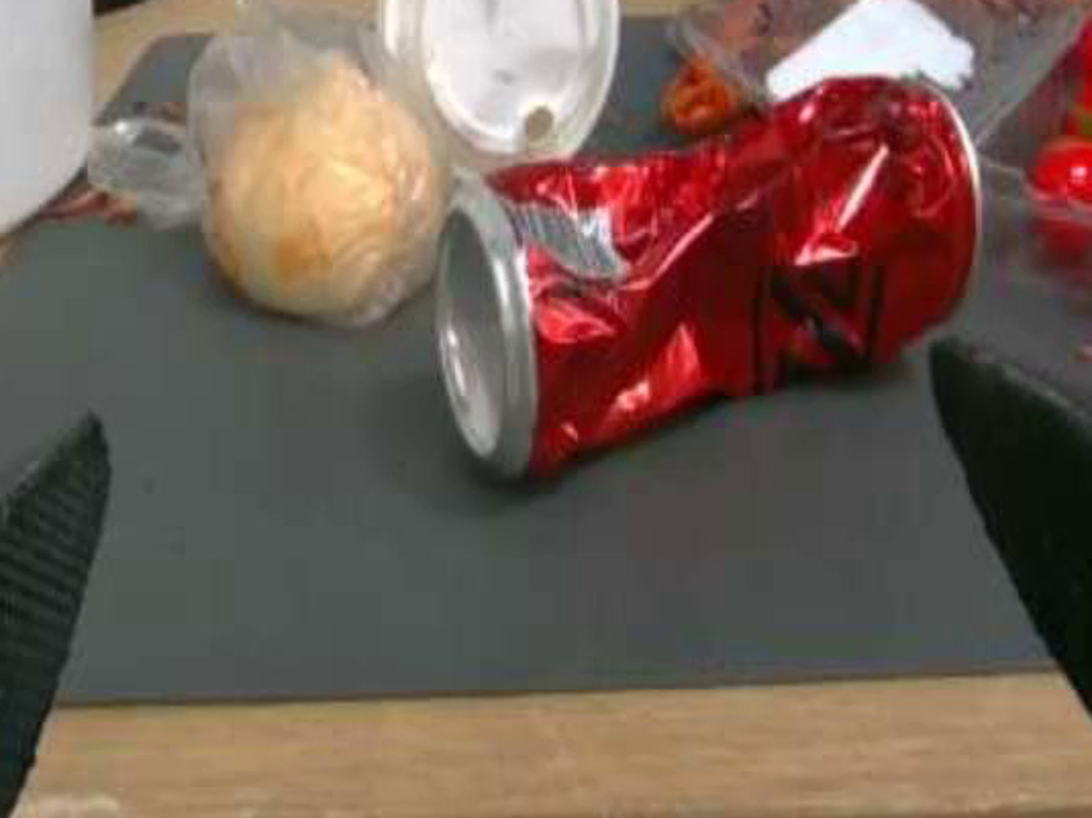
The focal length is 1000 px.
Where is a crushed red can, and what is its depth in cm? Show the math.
Position in the image: (768, 256)
Endpoints: (440, 344), (979, 197)
Apparent size = √((979 - 440)² + (344 - 197)²) = 559 px
True size ≈ 13.9 cm
Distance from the camera = focal length × true size / apparent size = 1000 × 13.9 / 559 = 24.9 cm
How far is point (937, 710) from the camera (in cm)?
19.1
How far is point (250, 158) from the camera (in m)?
0.31
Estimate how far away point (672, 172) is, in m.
0.26
